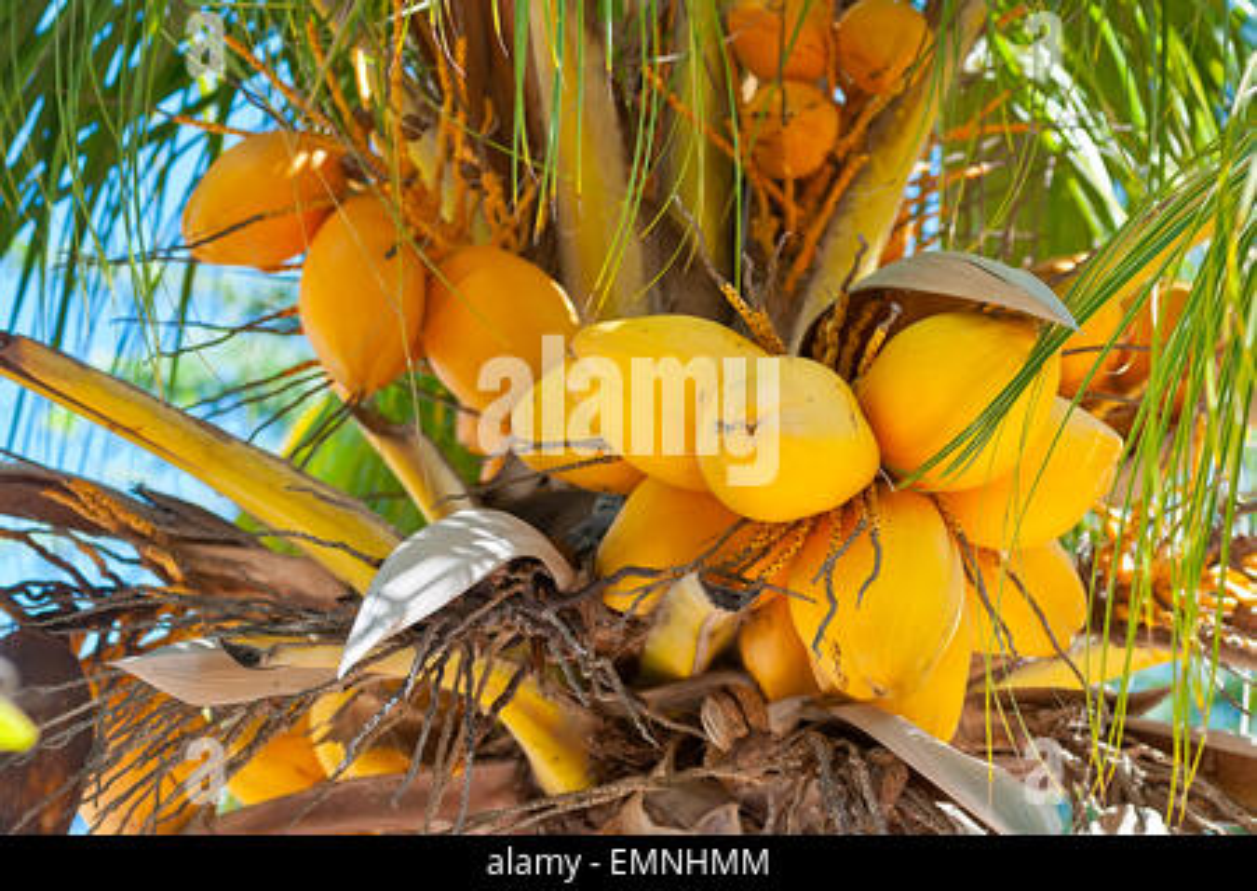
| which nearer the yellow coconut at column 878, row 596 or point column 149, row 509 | the yellow coconut at column 878, row 596 |
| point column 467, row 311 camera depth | 260 centimetres |
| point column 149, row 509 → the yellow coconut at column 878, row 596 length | 90 centimetres |
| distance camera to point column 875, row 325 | 235 centimetres |
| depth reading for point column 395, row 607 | 206 centimetres |
